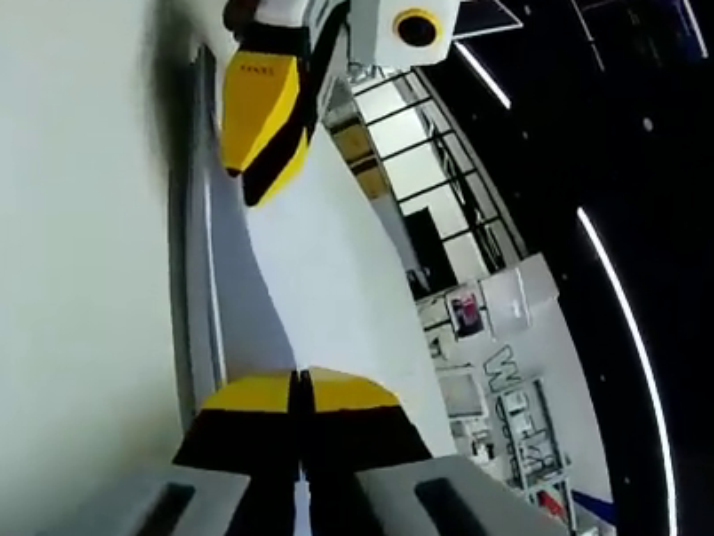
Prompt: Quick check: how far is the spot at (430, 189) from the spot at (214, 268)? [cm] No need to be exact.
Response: 606 cm

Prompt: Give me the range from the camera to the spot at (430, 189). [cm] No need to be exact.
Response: The depth is 591 cm.

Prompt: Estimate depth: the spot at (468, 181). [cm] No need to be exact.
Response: Approximately 582 cm.

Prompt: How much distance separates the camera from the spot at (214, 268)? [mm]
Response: It's about 119 mm away.

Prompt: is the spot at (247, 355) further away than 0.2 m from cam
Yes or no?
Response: No

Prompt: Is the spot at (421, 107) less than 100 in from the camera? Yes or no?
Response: No

